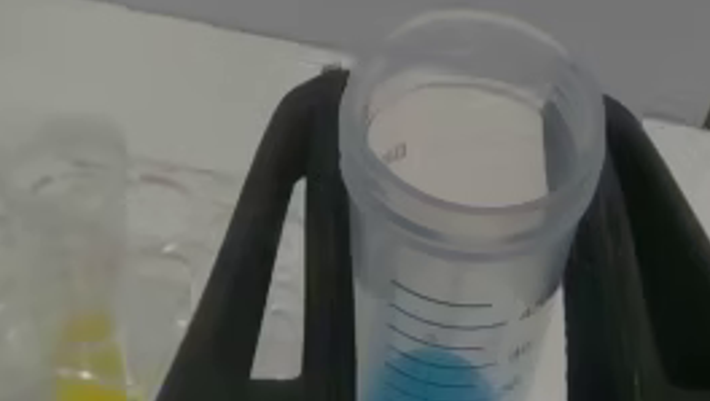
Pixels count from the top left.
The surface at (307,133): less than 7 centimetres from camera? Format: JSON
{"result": false}
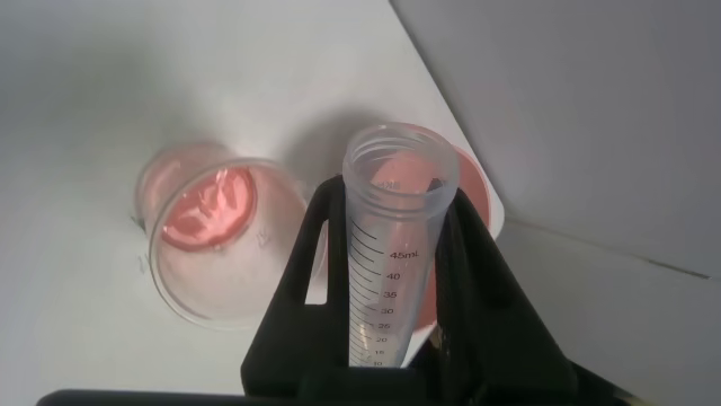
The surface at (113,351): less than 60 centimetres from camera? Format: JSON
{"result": true}
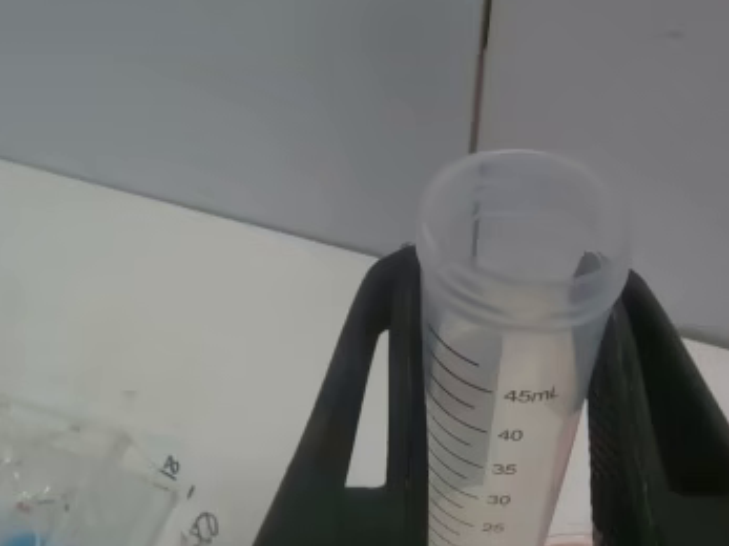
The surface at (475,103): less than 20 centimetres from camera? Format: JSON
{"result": false}
